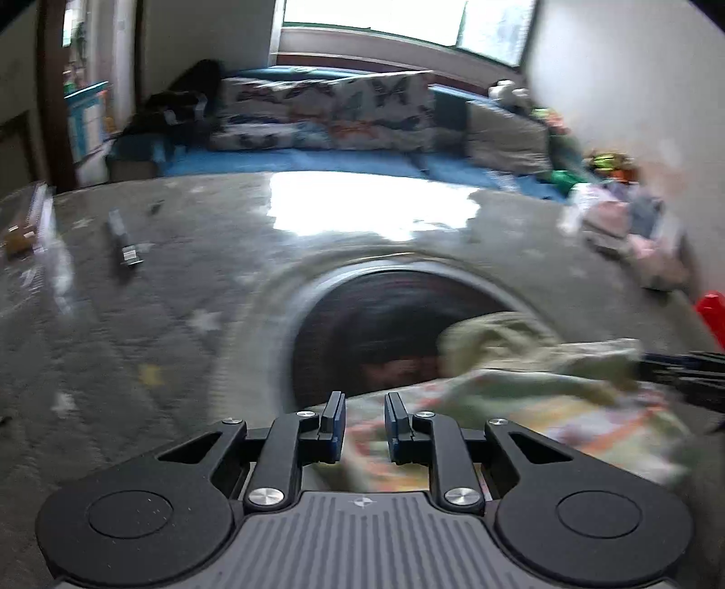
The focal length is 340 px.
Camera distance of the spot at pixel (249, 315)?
24.8 cm.
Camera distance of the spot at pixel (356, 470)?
15.5 cm.
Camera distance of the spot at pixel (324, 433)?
10.4 cm.
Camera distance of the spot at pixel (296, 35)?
169.2 cm.
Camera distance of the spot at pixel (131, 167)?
92.0 cm.
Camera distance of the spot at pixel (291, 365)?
22.5 cm.
